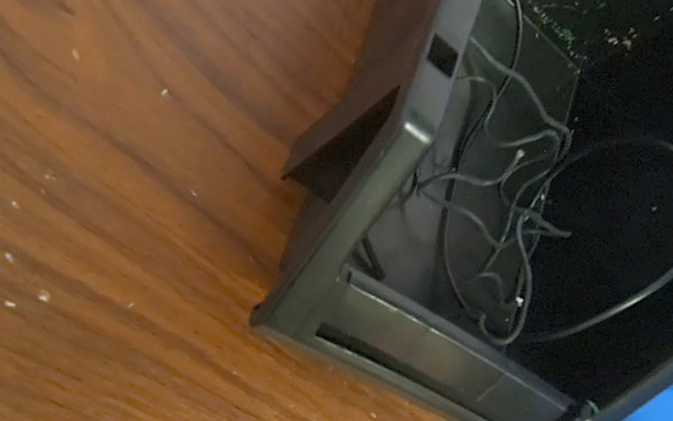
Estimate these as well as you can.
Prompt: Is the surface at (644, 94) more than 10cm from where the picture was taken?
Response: Yes

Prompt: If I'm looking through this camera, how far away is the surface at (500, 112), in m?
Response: Depth: 0.252m.

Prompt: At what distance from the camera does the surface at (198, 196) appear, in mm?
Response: Around 183mm.

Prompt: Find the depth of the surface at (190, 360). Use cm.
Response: It's about 17.0cm away.

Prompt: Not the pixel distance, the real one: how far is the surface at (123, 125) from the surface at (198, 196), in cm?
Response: Around 2.8cm, point to point.

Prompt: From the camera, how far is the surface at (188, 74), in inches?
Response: Somewhere near 7.5in.

